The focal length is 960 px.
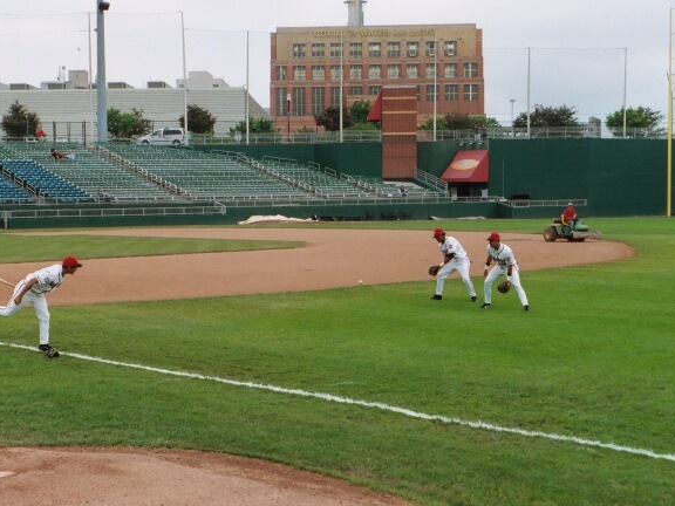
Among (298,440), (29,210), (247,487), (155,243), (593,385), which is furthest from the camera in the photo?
(29,210)

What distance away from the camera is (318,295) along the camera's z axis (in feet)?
76.0

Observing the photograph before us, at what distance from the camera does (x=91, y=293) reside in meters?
23.8

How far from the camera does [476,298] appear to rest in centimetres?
2142

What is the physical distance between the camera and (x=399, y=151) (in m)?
75.6

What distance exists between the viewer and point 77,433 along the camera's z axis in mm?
10543

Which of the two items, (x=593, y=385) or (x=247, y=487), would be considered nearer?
(x=247, y=487)

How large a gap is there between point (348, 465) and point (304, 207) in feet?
177

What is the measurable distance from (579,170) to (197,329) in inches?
2321

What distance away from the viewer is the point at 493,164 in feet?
236

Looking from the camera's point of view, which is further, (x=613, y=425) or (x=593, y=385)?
(x=593, y=385)

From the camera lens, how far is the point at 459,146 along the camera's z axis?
247ft

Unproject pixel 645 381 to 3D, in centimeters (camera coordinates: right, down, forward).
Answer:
(413, 172, 1310)

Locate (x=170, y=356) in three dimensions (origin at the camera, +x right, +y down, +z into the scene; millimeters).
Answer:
(-2655, 1650, 15182)

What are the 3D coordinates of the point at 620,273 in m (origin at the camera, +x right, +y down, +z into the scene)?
(8.28, 0.60, 28.50)

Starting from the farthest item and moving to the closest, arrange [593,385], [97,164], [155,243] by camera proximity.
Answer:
1. [97,164]
2. [155,243]
3. [593,385]

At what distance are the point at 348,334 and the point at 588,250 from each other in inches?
897

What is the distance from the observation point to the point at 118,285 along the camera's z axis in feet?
83.7

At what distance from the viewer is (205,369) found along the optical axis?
46.3ft

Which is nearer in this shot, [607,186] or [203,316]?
[203,316]

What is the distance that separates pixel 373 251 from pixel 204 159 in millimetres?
38576

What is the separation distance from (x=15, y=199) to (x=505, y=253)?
141 feet

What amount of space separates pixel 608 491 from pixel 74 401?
6672 mm
